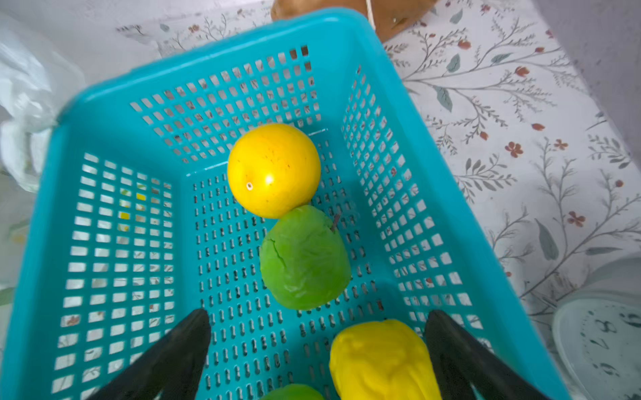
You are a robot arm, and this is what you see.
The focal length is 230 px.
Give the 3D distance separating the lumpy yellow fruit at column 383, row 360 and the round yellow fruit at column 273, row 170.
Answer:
15.3 centimetres.
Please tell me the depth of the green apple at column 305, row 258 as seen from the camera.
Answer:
17.3 centimetres.
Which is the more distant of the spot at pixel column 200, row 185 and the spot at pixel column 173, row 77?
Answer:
The spot at pixel column 200, row 185.
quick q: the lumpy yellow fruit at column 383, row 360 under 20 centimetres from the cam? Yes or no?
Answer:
Yes.
